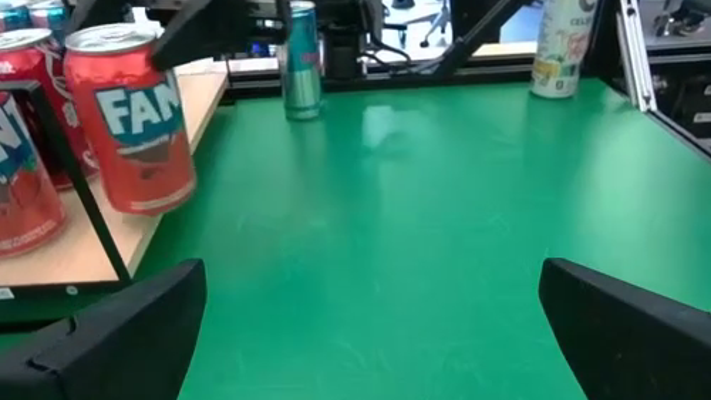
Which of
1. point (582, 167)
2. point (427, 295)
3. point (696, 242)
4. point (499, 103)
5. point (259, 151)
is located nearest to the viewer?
point (427, 295)

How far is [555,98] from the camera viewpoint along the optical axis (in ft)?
2.109

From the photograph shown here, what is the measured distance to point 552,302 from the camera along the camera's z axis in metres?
0.106

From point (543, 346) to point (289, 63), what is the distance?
16.79 inches

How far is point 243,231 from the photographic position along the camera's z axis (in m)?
0.418

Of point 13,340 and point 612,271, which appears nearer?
point 13,340

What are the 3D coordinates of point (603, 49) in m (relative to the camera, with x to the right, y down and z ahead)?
(0.356, -0.217, 0.676)

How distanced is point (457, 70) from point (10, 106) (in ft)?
1.885

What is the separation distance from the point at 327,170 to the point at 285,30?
0.627 feet

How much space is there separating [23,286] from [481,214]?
1.206 feet

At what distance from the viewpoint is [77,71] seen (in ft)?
0.835

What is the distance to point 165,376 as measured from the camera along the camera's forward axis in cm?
8.5

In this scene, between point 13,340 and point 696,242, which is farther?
point 696,242

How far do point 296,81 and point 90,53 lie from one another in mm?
344

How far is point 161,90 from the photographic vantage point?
275 mm

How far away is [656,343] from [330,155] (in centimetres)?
46.3

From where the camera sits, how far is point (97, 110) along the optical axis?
263mm

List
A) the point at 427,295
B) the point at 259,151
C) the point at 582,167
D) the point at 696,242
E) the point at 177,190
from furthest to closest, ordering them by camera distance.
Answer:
1. the point at 259,151
2. the point at 582,167
3. the point at 696,242
4. the point at 427,295
5. the point at 177,190

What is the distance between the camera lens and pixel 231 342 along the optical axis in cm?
31.5

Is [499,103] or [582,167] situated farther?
[499,103]

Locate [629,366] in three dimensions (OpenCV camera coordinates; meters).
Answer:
(0.048, 0.029, 0.082)

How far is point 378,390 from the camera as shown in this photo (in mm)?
283

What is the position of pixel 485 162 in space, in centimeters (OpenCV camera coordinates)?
(14.0, -4.0, 50.5)
